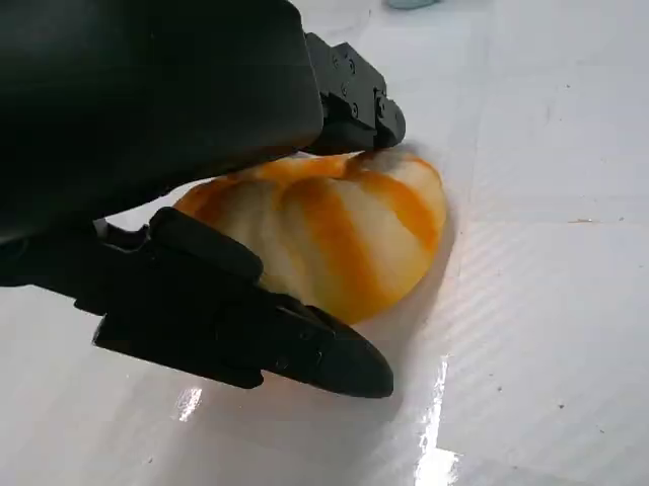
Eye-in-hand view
Input: What's the z-distance of the point at x=388, y=409 from the camera? No need to be exact.
Output: 5 in.
Input: How far away from the viewer does the point at x=449, y=153 sit? No need to be exact.
Output: 7 in.
Input: Check which of the point at x=457, y=120 and the point at x=522, y=361 is farther from the camera.
Output: The point at x=457, y=120.
Input: how far is it the point at x=388, y=409 to the point at x=362, y=232
No need to be exact.
Output: 2 in.
